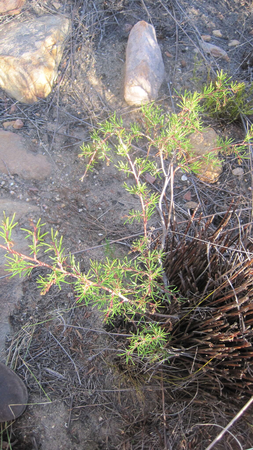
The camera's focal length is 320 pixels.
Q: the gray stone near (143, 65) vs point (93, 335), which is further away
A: gray stone near (143, 65)
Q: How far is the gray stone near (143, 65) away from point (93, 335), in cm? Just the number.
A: 61.2
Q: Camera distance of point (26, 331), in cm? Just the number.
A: 55.4
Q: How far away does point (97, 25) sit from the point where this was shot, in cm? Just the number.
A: 83.9
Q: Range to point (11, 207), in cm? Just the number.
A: 64.2
